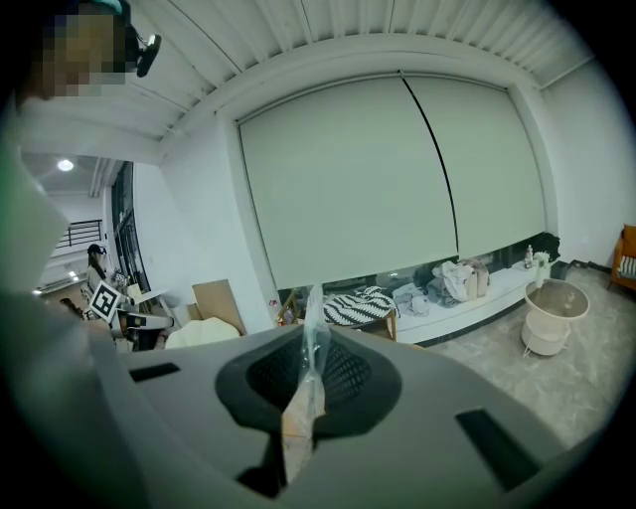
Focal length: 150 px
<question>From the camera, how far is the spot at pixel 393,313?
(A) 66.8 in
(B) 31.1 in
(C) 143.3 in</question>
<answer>(B) 31.1 in</answer>
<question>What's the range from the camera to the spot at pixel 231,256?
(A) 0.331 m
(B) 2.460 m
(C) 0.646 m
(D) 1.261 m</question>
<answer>(D) 1.261 m</answer>
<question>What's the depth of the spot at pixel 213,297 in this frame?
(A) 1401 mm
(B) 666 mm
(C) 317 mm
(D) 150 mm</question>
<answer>(A) 1401 mm</answer>
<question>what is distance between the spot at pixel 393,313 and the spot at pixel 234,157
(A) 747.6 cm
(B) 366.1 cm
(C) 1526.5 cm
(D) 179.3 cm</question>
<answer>(D) 179.3 cm</answer>
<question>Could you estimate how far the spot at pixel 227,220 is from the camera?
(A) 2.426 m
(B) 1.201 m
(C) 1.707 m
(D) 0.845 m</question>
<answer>(B) 1.201 m</answer>
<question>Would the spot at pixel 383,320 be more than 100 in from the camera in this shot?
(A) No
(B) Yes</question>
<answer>(A) No</answer>
